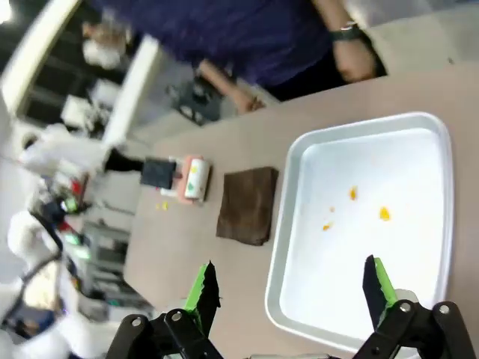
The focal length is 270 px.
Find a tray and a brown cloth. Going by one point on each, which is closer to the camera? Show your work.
Tray: pixel (394, 158), depth ≈ 37.2 cm
Brown cloth: pixel (248, 190), depth ≈ 58.6 cm
Compare the depths: 37.2 < 58.6
Answer: tray
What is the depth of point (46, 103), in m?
4.446
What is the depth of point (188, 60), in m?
0.715
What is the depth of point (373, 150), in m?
0.405
